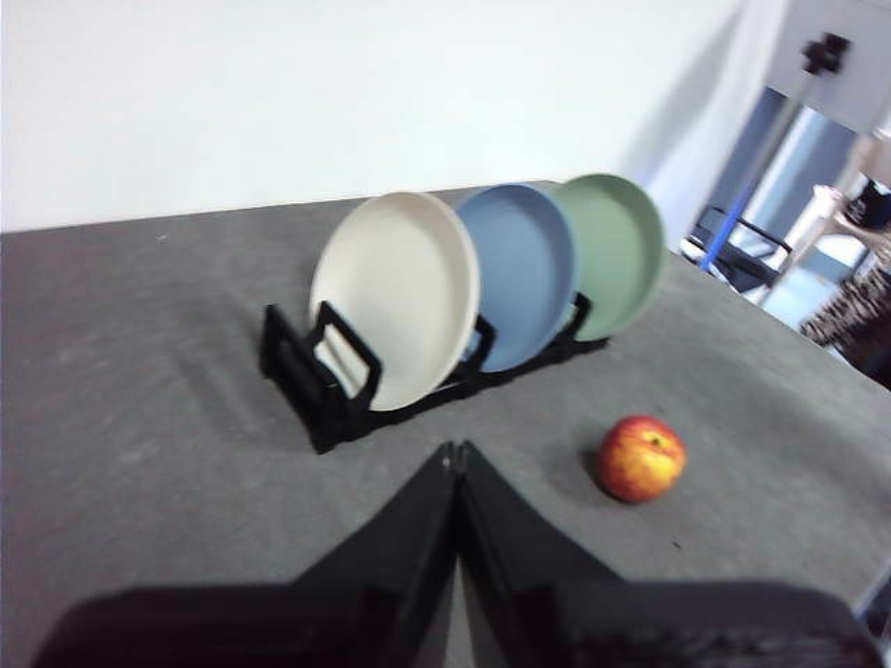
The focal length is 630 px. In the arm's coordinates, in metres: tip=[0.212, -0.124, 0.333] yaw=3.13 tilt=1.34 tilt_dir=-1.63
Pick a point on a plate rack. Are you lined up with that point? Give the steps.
Plate rack: at (312, 375)
Where the gripper would land if lowered vertically: below the picture
Gap right in the picture: about -0.069 m
Gap up in the picture: about 0.325 m
Picture right, in the arm's axes = (cos(yaw), sin(yaw)) = (cos(3.13), sin(3.13)) = (-1.000, 0.012)
Picture up, in the arm's axes = (-sin(yaw), cos(yaw)) = (-0.012, -1.000)
Move = gap right * picture right + gap up * picture up = -0.069 * (-1.000, 0.012) + 0.325 * (-0.012, -1.000) = (0.065, -0.326) m
Goal = tip + move = (0.212, -0.124) + (0.065, -0.326) = (0.277, -0.450) m
Distance to move = sqrt(0.065^2 + (-0.326)^2) = 0.332 m
Lined up (within 0.02 m)? 0.332 >= 0.02, so no
